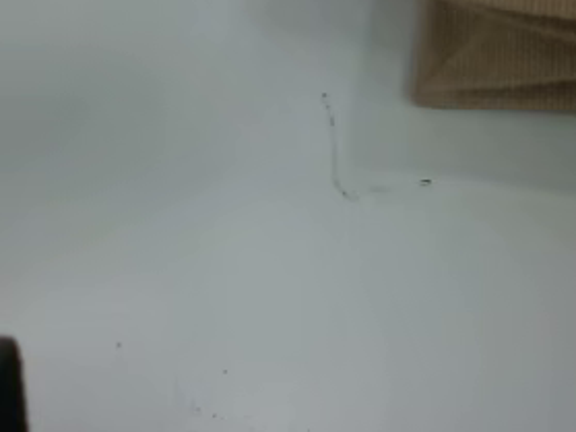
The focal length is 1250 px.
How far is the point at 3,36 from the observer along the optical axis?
0.424 metres

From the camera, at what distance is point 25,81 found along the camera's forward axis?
1.362ft

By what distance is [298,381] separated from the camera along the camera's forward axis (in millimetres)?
369

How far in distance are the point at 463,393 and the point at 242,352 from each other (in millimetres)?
65

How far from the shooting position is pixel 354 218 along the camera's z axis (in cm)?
39.3

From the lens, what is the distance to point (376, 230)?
15.42 inches

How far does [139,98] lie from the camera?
1.354 ft

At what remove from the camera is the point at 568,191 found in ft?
1.309

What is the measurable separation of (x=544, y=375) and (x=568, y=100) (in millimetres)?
90

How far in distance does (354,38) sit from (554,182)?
0.275 feet

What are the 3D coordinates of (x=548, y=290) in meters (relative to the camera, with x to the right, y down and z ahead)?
(0.079, 0.022, 0.383)

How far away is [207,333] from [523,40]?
127 millimetres

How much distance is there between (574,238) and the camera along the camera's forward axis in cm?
39.1

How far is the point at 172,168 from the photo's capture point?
40.1cm

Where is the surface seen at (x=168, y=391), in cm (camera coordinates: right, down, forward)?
(-3.4, 5.0, 36.7)

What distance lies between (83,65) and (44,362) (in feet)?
0.340

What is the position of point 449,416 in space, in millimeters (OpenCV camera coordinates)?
(46, 57, 365)
